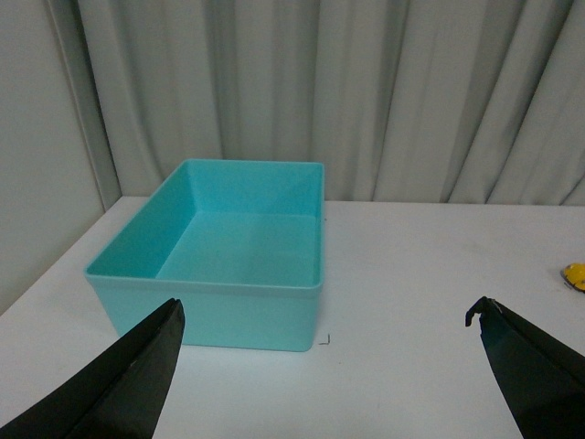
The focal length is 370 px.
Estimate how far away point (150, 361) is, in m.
0.080
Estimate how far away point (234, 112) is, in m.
0.599
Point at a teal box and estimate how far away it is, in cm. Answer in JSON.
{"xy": [229, 248], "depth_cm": 57.4}
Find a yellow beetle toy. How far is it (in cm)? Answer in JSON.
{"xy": [575, 275], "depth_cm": 50.4}
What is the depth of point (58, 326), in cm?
43.6
